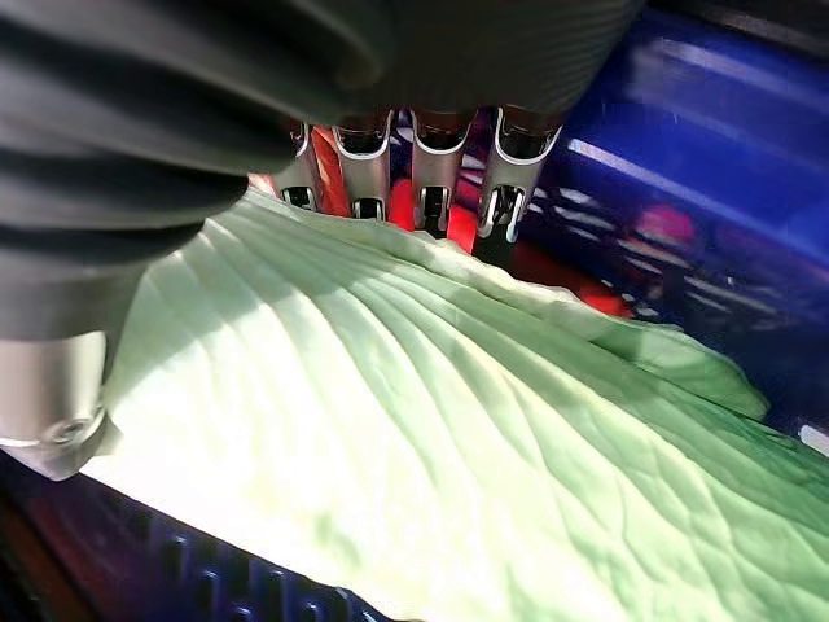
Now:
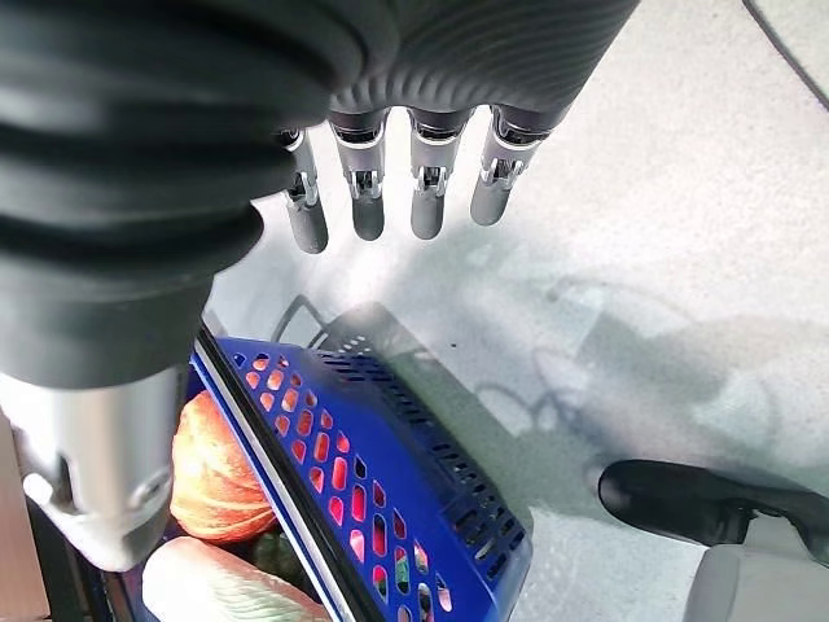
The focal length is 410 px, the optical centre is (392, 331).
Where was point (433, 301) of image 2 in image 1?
hidden
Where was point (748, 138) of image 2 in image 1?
out of view
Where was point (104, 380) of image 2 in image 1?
on the gripper
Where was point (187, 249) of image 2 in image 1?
on the gripper
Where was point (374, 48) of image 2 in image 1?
on the gripper
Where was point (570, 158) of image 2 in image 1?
out of view
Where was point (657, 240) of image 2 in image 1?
out of view
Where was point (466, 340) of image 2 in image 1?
hidden
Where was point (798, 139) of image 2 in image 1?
out of view
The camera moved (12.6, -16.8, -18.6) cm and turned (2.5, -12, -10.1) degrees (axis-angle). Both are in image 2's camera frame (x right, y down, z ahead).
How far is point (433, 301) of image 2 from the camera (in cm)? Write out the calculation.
Match in image 1: hidden, so can't triangulate
Depth: about 63.4 cm
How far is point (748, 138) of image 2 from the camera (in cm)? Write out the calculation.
Match in image 1: out of view, so can't triangulate
Depth: about 45.3 cm
